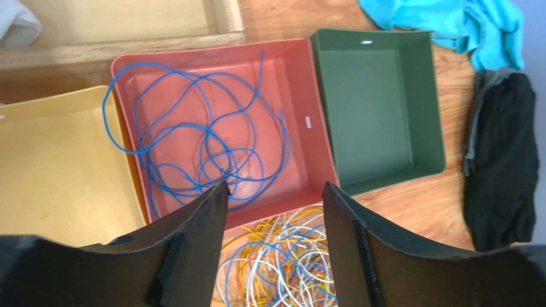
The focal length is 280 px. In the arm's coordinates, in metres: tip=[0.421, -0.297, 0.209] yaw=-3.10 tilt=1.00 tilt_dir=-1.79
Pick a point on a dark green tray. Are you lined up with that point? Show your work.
Dark green tray: at (374, 65)
Where the gripper would land if it went straight down: (216, 183)
Gap right in the picture ≈ 0.230 m
Gap up in the picture ≈ 0.178 m
Picture right, in the arm's axes = (cos(yaw), sin(yaw)) = (cos(-3.10), sin(-3.10)) = (-0.999, -0.042)
Picture up, in the arm's axes = (-sin(yaw), cos(yaw)) = (0.042, -0.999)
Move = gap right × picture right + gap up × picture up = 0.230 × (-0.999, -0.042) + 0.178 × (0.042, -0.999) = (-0.222, -0.187) m
Goal = tip + move = (0.421, -0.297) + (-0.222, -0.187) = (0.199, -0.484) m
Distance to move = √((-0.222)² + (-0.187)²) = 0.290 m
Lined up (within 0.02 m)? 0.290 ≥ 0.02, so no
